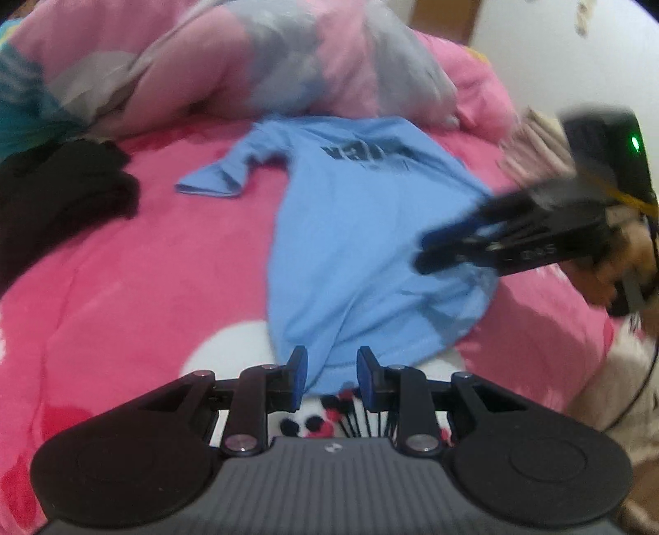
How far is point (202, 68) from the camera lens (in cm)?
33.7

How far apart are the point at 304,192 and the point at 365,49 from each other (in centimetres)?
40.7

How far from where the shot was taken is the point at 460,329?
22.9 centimetres

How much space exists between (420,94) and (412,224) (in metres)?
0.453

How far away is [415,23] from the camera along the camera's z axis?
1946mm

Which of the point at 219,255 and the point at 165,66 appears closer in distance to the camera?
the point at 219,255

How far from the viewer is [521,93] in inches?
53.81

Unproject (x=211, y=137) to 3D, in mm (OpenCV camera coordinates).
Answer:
(-188, -226, 424)

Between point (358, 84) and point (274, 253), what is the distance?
0.478 meters

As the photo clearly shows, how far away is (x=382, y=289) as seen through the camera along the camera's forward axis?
0.819 ft

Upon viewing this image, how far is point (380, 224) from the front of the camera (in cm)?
32.1

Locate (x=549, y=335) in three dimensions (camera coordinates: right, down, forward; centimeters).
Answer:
(21.9, 5.5, 25.0)

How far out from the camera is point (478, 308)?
24.5 centimetres

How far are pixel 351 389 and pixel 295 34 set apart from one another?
1.600 ft

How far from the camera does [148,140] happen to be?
38.9cm

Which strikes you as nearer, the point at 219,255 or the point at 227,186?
the point at 219,255

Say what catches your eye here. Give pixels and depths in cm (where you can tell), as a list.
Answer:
- crumpled black garment (62, 189)
- chest (363, 231): 30.4 cm

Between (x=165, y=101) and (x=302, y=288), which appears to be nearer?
(x=302, y=288)
